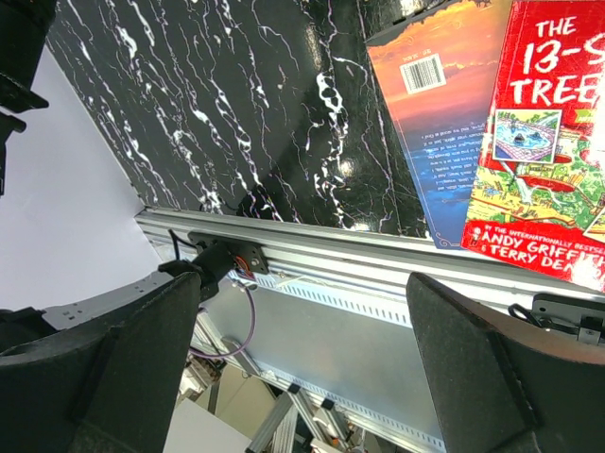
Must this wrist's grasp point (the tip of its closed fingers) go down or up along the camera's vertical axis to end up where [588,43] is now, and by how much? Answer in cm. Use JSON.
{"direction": "up", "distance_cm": 12.3}

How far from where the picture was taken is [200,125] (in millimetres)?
531

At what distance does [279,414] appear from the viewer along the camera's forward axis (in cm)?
234.0

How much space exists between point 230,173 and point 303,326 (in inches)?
13.68

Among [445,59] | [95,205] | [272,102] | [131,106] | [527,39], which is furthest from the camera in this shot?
[95,205]

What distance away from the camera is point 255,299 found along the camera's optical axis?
0.786m

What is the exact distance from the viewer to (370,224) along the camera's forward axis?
467 millimetres

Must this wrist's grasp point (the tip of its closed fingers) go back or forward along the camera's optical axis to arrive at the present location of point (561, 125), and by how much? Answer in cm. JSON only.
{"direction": "forward", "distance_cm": 8.4}

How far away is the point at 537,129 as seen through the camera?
9.56 inches

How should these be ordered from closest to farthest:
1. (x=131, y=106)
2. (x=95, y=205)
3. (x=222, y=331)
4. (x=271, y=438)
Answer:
1. (x=131, y=106)
2. (x=95, y=205)
3. (x=222, y=331)
4. (x=271, y=438)

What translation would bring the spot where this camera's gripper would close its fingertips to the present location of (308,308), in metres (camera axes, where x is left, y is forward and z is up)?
(-0.006, 0.534, -0.124)

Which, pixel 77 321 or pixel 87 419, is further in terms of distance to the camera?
pixel 77 321

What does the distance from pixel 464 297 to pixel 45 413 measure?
0.343 feet

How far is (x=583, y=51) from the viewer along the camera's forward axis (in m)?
0.206

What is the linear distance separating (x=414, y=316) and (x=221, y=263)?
0.573m

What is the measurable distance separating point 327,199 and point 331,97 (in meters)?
0.138

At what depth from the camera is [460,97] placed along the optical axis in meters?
0.273

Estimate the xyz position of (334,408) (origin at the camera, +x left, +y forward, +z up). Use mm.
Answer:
(-68, 900, -435)

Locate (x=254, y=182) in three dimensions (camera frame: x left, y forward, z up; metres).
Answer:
(0.075, 0.544, 0.070)

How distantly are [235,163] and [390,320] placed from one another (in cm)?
33.1

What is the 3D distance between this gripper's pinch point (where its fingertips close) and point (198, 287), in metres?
0.043

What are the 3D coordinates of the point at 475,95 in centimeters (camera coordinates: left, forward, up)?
(-12.3, 26.7, 9.8)

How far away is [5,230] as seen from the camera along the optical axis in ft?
2.242

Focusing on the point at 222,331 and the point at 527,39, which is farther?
the point at 222,331

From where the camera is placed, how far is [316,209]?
1.660 ft

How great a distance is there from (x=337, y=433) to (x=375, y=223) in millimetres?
726
